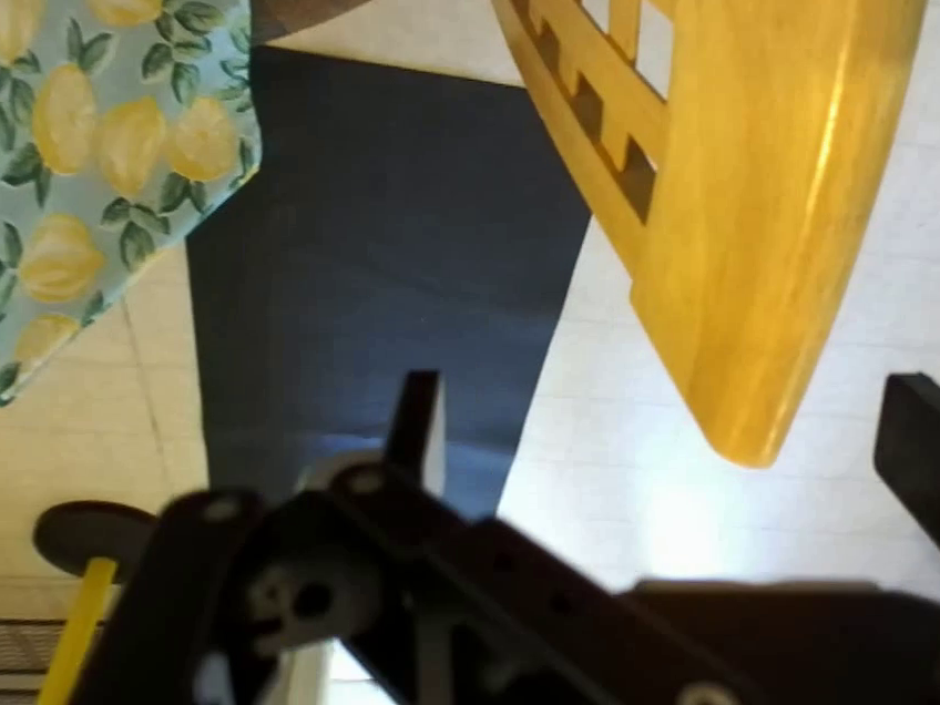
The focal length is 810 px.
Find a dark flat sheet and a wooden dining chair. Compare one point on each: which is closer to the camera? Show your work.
Dark flat sheet: at (389, 262), depth ≈ 149.7 cm
Wooden dining chair: at (777, 151), depth ≈ 24.1 cm
Depths: 24.1 < 149.7
Answer: wooden dining chair
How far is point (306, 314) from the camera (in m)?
1.59
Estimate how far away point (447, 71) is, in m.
1.24
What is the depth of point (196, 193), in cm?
76.5
